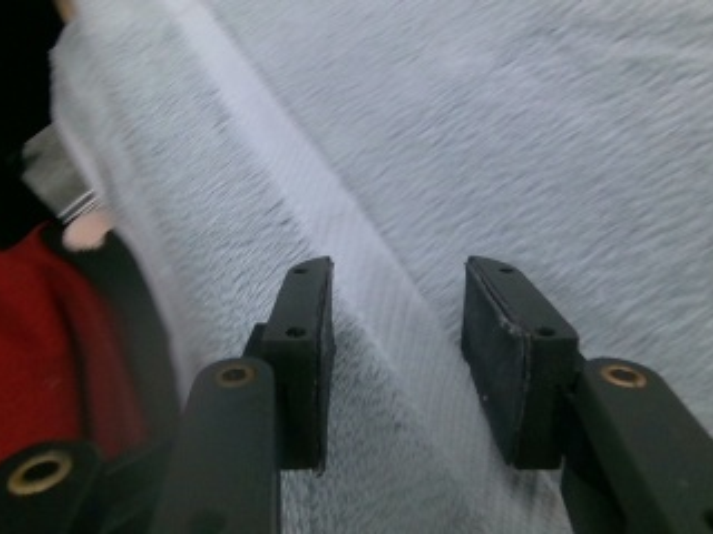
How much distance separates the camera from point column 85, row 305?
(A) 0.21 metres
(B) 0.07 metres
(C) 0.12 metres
(A) 0.21 metres
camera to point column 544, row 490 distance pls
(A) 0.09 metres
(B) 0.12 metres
(A) 0.09 metres
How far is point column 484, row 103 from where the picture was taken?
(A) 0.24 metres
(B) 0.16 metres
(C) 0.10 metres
(B) 0.16 metres
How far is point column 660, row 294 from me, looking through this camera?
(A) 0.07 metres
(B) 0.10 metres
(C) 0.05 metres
(B) 0.10 metres
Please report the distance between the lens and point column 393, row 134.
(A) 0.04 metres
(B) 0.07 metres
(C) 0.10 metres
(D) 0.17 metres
(D) 0.17 metres
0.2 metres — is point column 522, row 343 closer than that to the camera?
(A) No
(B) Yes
(B) Yes
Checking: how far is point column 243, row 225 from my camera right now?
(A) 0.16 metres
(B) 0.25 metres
(A) 0.16 metres
